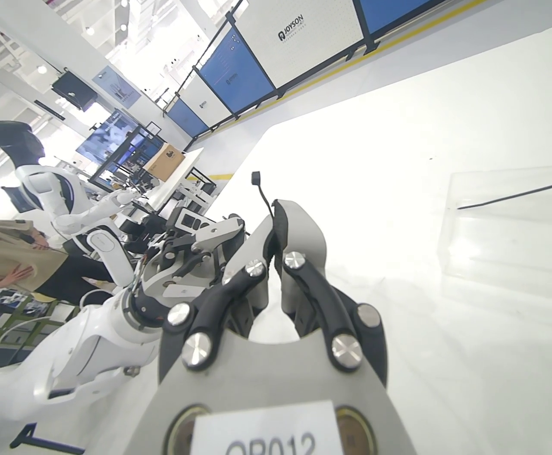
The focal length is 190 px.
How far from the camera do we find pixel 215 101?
3492mm

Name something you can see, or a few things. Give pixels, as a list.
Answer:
- zip tie (256, 178)
- clear tray (496, 249)

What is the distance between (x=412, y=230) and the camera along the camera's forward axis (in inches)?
9.09

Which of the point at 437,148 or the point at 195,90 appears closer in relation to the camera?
the point at 437,148

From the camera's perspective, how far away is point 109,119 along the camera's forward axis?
3434mm

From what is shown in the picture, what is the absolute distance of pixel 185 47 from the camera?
375.3cm

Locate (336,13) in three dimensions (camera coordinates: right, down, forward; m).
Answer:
(0.447, -1.878, 1.795)

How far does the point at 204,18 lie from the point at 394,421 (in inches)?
196.53

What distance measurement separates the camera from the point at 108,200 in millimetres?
1118

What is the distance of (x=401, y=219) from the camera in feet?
0.807

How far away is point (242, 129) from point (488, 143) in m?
3.366

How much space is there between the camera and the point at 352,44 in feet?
6.454

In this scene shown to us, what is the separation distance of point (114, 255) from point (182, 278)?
1458 millimetres

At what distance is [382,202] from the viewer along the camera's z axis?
27.5 centimetres

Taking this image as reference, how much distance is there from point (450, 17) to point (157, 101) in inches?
185.66

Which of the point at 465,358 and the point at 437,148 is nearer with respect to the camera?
the point at 465,358

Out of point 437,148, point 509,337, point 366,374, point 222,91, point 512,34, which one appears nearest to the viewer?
point 366,374

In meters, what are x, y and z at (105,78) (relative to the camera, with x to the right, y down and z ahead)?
(-3.118, -2.316, 3.262)
